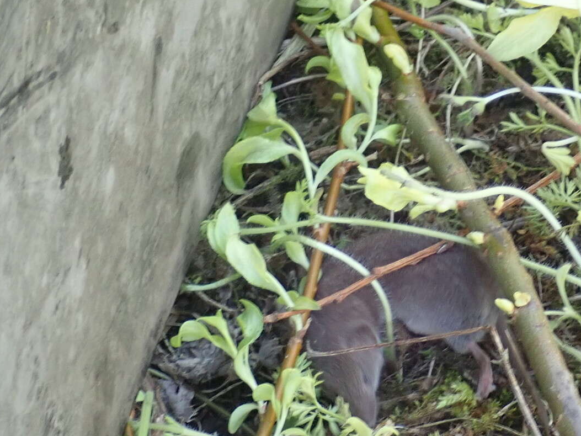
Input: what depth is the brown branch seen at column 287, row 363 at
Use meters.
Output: 0.340 m
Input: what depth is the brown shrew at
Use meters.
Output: 0.366 m
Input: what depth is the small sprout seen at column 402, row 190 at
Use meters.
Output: 0.290 m
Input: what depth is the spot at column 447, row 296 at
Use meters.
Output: 0.362 m
